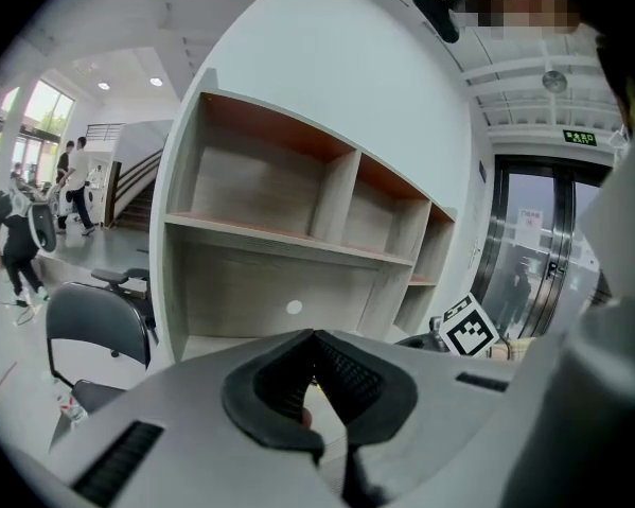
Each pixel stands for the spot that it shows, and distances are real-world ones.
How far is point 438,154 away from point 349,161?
65.8cm

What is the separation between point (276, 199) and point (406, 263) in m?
0.41

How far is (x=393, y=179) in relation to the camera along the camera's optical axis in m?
0.38

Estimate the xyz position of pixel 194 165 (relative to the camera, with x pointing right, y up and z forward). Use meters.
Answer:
(-0.247, 0.178, 0.250)

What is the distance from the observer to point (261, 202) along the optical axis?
0.36 meters

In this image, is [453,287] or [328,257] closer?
[328,257]

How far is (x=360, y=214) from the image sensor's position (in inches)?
19.36

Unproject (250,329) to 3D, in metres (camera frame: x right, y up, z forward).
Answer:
(-0.201, -0.228, 0.434)

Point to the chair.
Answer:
(90, 323)

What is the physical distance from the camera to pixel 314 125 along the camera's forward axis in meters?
0.24

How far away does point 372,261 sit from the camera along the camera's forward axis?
0.55 meters

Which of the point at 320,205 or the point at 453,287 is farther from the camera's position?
the point at 453,287

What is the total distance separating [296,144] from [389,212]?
391 millimetres

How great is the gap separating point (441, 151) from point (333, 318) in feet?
3.08

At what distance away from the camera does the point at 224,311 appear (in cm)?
38.8

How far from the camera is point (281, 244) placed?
1.297ft

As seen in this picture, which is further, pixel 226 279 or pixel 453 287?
pixel 453 287

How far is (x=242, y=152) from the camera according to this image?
310 mm
